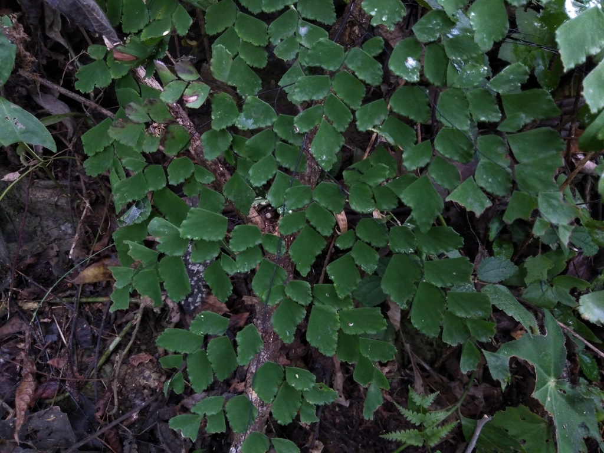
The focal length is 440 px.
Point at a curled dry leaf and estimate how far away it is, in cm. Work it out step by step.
Position in the image: (23, 394)
Edge pixels: (16, 442), (30, 358)
Span in pixels = √((30 − 16)² + (442 − 358)²) = 85 px
Actual span ≈ 5.5 cm
Distance = focal length × actual span / span in pixels = 440 × 5.5 / 85 = 28.5 cm
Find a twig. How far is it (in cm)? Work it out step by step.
Position in the image: (124, 354)
Edge pixels: (108, 413), (142, 302)
Span in pixels = √((142 − 108)² + (413 − 302)²) = 116 px
Actual span ≈ 7.9 cm
Distance = focal length × actual span / span in pixels = 440 × 7.9 / 116 = 30.0 cm
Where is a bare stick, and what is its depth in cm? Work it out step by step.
Position in the image: (74, 96)
Edge pixels: (35, 78), (114, 115)
Span in pixels = √((114 − 35)² + (115 − 78)²) = 87 px
Actual span ≈ 5.6 cm
Distance = focal length × actual span / span in pixels = 440 × 5.6 / 87 = 28.3 cm
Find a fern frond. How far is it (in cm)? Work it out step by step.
Position in the image: (406, 437)
Edge pixels: (380, 436), (423, 439)
Span in pixels = √((423 − 380)² + (439 − 436)²) = 43 px
Actual span ≈ 2.5 cm
Distance = focal length × actual span / span in pixels = 440 × 2.5 / 43 = 25.6 cm
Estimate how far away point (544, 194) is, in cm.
18.7
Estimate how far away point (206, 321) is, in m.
0.23
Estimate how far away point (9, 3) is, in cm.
28.4
